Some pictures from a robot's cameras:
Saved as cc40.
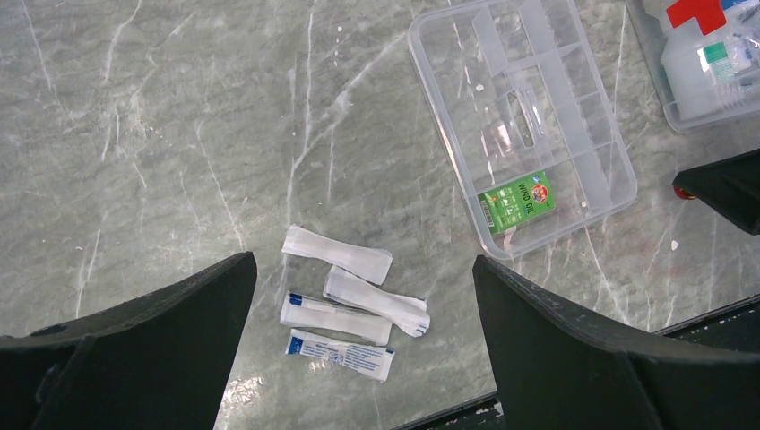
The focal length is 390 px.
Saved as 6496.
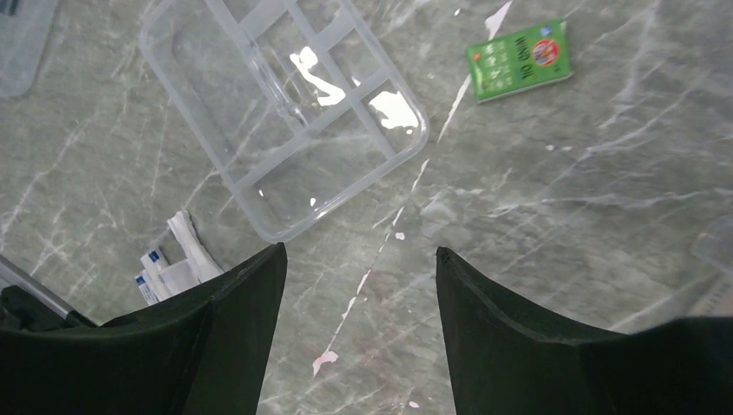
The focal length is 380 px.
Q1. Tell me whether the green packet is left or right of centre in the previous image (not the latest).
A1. right

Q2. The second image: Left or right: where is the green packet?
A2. right

